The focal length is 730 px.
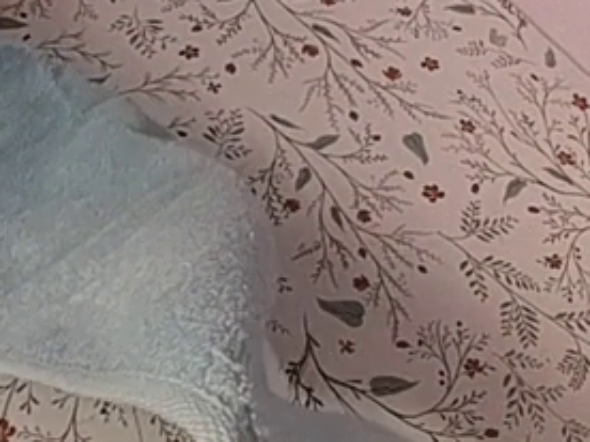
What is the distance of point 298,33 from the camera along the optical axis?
630mm

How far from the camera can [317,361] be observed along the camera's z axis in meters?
0.464

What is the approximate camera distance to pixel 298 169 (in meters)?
0.547

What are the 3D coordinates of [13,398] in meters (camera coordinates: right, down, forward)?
(-0.171, 0.114, 0.421)

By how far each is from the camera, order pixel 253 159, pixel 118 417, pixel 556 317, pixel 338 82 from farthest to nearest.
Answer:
1. pixel 338 82
2. pixel 253 159
3. pixel 556 317
4. pixel 118 417

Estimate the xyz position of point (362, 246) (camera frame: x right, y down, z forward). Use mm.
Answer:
(48, 18, 516)

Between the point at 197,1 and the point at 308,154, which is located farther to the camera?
the point at 197,1

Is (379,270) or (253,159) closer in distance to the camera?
(379,270)

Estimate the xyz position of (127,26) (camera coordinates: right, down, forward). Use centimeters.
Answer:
(-14.7, -17.0, 61.2)

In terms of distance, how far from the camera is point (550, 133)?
60.1 centimetres

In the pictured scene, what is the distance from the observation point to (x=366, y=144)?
56.9cm

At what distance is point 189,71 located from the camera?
59.0cm

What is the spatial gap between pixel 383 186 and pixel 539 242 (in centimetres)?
12.8

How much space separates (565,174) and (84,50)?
418 mm

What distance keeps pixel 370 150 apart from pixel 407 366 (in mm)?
179

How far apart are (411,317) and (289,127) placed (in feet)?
0.593

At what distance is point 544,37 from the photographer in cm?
67.4

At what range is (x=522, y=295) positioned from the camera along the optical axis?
20.07 inches

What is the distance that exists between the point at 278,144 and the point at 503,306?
208mm

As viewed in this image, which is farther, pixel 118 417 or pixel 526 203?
pixel 526 203

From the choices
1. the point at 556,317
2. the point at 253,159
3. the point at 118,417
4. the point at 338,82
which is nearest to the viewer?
the point at 118,417

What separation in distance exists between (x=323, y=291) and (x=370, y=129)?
0.154 meters

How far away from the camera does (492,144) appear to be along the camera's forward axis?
58.6 centimetres
